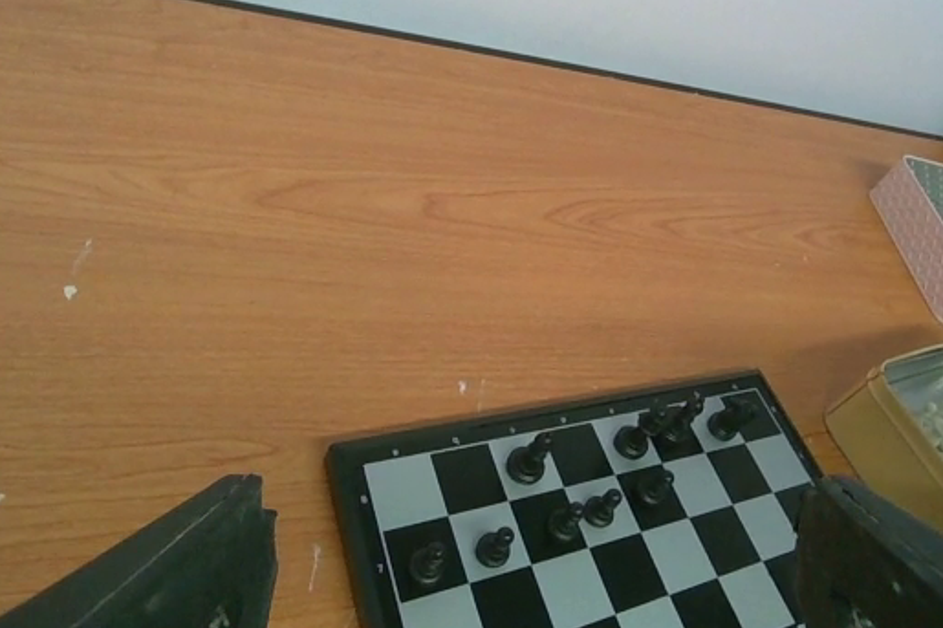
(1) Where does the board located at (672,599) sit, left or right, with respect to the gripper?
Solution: right
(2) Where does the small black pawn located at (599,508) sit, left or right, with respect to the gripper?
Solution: right
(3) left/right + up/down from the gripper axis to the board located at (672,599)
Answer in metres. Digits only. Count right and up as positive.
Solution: [0.067, -0.219]
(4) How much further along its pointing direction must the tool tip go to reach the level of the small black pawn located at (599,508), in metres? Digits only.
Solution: 0.198
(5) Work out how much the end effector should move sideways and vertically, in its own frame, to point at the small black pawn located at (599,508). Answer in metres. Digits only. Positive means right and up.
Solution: [0.032, -0.186]
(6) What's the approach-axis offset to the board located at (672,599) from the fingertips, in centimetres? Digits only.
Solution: 17.2
